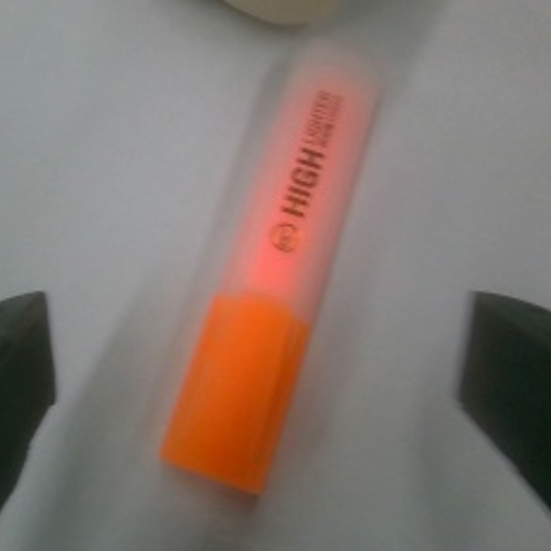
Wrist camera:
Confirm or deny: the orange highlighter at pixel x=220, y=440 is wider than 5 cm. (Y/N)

N

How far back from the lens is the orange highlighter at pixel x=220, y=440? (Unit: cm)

11.4 cm

